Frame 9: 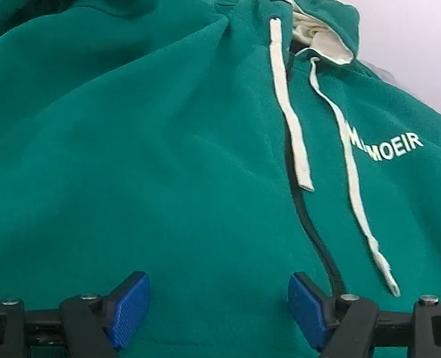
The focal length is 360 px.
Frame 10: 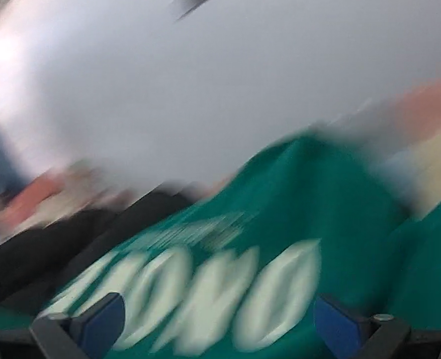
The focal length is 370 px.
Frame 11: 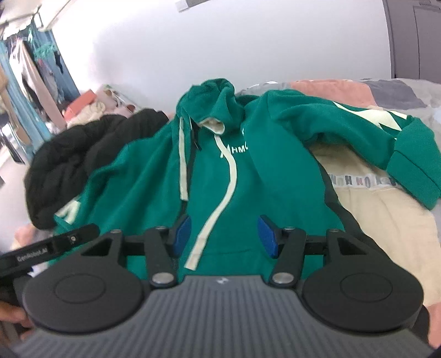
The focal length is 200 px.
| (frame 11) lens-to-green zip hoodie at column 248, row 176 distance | 32.5 centimetres. |
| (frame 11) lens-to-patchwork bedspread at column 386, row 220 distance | 19.7 centimetres. |
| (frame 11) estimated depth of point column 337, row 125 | 25.7 centimetres. |
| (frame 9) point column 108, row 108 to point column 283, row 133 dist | 14.3 centimetres. |
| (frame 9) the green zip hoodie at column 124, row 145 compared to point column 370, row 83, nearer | The green zip hoodie at column 124, row 145. |
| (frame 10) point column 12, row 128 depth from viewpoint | 225.1 centimetres. |
